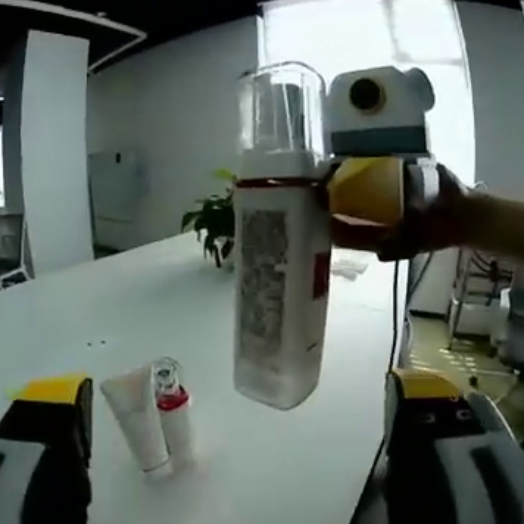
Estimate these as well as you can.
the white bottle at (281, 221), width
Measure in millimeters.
30
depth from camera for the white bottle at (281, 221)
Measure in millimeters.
93
